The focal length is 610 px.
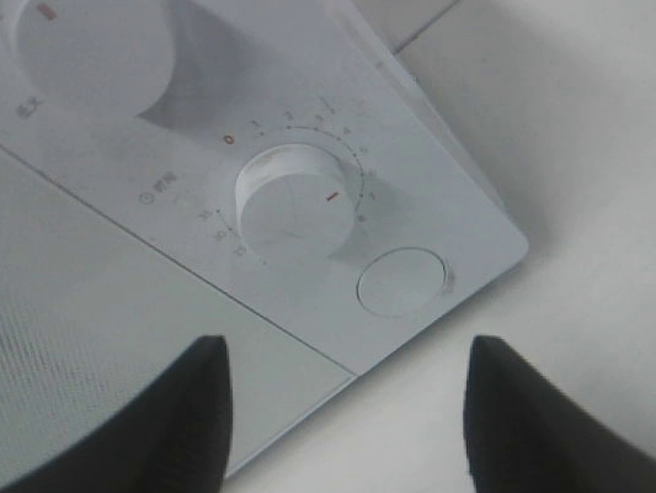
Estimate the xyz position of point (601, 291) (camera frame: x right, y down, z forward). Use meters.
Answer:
(0.102, 0.017, 0.228)

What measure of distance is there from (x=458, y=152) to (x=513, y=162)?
6.5cm

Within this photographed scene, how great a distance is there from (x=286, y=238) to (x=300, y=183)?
2.1 centimetres

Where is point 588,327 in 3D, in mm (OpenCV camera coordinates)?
(95, 29, 223)

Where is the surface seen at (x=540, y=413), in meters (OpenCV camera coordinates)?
(0.031, 0.024, 0.090)

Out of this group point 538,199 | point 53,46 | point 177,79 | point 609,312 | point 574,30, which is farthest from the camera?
point 574,30

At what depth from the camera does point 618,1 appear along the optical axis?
320mm

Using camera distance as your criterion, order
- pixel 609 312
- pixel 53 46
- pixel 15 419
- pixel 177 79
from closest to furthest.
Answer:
pixel 53 46 → pixel 177 79 → pixel 609 312 → pixel 15 419

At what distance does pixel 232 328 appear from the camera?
23.5 cm

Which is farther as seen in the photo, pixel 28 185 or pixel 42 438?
pixel 42 438

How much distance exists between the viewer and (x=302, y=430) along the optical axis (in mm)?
298

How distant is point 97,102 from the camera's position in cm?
15.7

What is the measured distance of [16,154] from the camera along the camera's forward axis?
0.588ft

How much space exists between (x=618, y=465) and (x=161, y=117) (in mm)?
147

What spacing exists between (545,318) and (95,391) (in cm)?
17.5

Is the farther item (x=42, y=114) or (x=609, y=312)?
(x=609, y=312)

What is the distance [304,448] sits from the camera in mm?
291

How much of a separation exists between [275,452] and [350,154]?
0.170 metres

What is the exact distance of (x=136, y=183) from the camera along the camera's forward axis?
191 millimetres

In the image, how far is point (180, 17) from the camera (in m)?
0.162

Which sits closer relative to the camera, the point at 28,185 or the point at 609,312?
the point at 28,185

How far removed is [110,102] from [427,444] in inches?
6.77

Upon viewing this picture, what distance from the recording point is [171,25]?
15.1 cm
